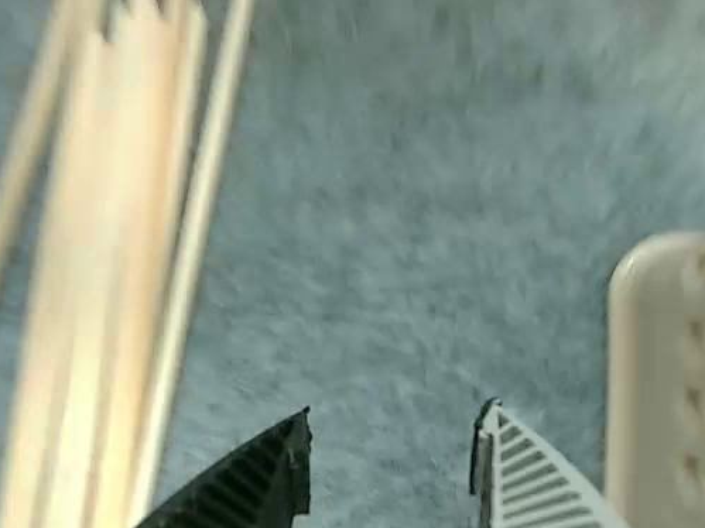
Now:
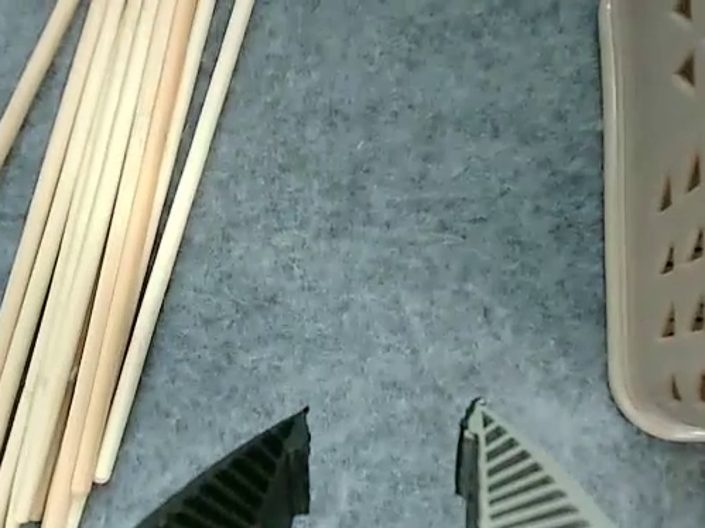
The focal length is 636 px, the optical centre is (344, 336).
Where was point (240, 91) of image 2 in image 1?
[230, 178]
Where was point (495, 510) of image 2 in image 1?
on the gripper
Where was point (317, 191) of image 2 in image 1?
[311, 278]
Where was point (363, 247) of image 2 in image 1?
[358, 333]
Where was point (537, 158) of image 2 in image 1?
[524, 240]
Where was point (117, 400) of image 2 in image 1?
[136, 487]
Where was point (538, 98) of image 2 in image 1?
[525, 178]
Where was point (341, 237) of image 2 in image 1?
[336, 324]
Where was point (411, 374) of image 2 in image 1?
[408, 453]
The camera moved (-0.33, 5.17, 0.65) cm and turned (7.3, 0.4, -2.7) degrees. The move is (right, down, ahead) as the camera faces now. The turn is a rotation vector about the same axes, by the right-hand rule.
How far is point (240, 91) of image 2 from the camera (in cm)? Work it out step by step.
In image 1: (230, 178)
Lens distortion: small
Corrected for the turn = (230, 178) rotated by (-7.3, -0.4, 2.7) degrees = (234, 257)
Shift in y = 257 - 91 = 166 px
Pixels from centre = 257 - 336 = -79 px
Depth = (focal length * move down - pixels from centre * move ahead) / shift = (636 * 5.17 - (-79) * 0.65) / 166 = (3288.12 - (-51.35)) / 166 = 3339.47 / 166 = 20.1 cm
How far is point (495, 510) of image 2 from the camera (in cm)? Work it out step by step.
In image 1: it moves with the camera, so can't triangulate
Depth ≈ 9.9 cm
